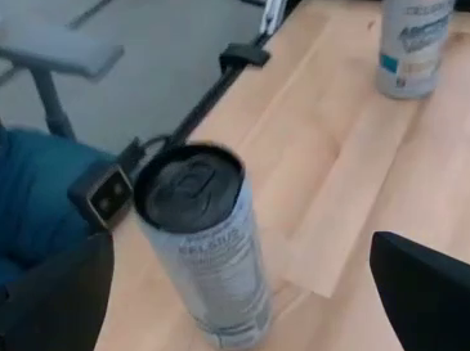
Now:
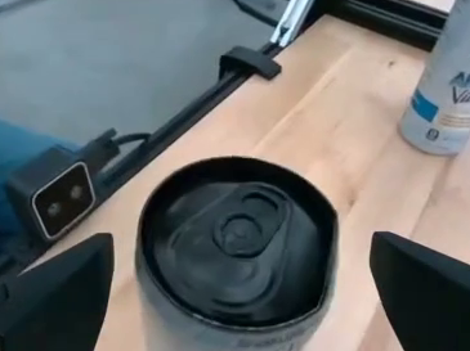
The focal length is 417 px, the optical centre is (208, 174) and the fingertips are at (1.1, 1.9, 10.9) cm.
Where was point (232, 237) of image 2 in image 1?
[184, 188]
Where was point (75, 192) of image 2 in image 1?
[117, 188]
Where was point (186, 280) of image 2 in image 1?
[161, 214]
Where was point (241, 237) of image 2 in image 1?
[189, 187]
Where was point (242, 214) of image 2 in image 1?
[188, 175]
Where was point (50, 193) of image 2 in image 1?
[100, 192]
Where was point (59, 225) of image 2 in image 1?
[110, 214]
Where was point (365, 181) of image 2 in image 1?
[347, 136]
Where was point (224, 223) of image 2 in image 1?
[179, 183]
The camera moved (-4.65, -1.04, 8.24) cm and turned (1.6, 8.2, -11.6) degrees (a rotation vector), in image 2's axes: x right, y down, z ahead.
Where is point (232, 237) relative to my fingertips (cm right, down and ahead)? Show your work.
In image 1: (184, 188)
Lens distortion: small
Without the rotation = (184, 188) rotated by (-1.6, -8.2, 11.6) degrees = (120, 189)
Disparity in x = 120 − 232 = -112 px
Pixels from centre = 120 − 208 = -88 px
Depth = (focal length × move right − pixels from centre × move ahead) ÷ disparity = (417 × (-4.65) − (-88) × 8.24) ÷ (-112) = (-1939.05 − (-725.12)) ÷ (-112) = -1213.93 ÷ (-112) = 10.8 cm
Right of the camera = (x − centre x) × depth ÷ focal length = (232 − 208) × 10.8 ÷ 417 = 0.6 cm
Down from the camera = (y − centre y) × depth ÷ focal length = (237 − 174) × 10.8 ÷ 417 = 1.6 cm
Offset = (right, down, depth) − fingertips = (0.6, 1.6, 10.8) − (1.1, 1.9, 10.9) = (-0.5, -0.3, -0.1) cm
Between the fingers? yes
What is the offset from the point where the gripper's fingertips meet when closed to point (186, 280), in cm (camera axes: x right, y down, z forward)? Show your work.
In image 1: (161, 214)
Lens distortion: small
Without the rotation = (161, 214) rotated by (-1.6, -8.2, 11.6) degrees = (91, 210)
Disparity in x = 91 − 186 = -95 px
Pixels from centre = 91 − 208 = -117 px
Depth = (focal length × move right − pixels from centre × move ahead) ÷ disparity = (417 × (-4.65) − (-117) × 8.24) ÷ (-95) = (-1939.05 − (-964.08)) ÷ (-95) = -974.97 ÷ (-95) = 10.3 cm
Right of the camera = (x − centre x) × depth ÷ focal length = (186 − 208) × 10.3 ÷ 417 = -0.5 cm
Down from the camera = (y − centre y) × depth ÷ focal length = (280 − 174) × 10.3 ÷ 417 = 2.6 cm
Offset = (right, down, depth) − fingertips = (-0.5, 2.6, 10.3) − (1.1, 1.9, 10.9) = (-1.6, 0.7, -0.6) cm
Between the fingers? yes
